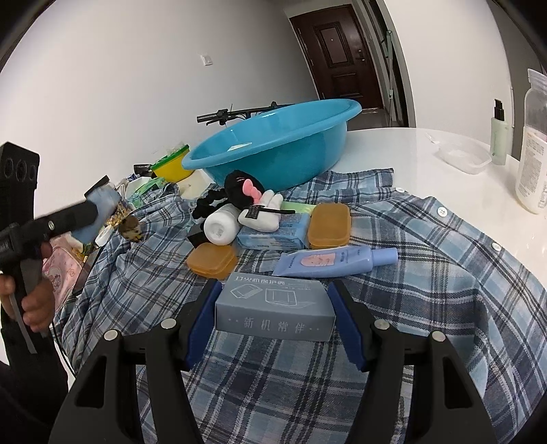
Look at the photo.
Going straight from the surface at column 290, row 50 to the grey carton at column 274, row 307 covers 3.657 metres.
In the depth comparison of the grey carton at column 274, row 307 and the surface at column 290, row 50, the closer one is the grey carton at column 274, row 307.
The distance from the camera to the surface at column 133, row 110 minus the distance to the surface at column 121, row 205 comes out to 0.231 metres.
